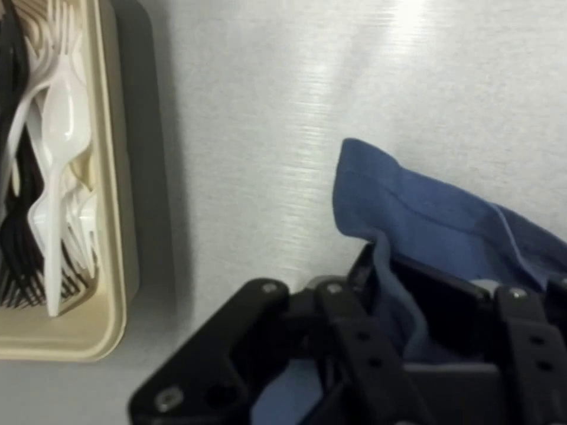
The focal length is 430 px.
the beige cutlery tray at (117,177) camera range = 0.229 metres.
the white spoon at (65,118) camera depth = 0.262 metres.
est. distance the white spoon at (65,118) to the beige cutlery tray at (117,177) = 0.066 metres.
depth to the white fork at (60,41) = 0.264 metres.
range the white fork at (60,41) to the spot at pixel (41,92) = 0.034 metres.
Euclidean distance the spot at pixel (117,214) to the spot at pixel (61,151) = 0.076 metres.
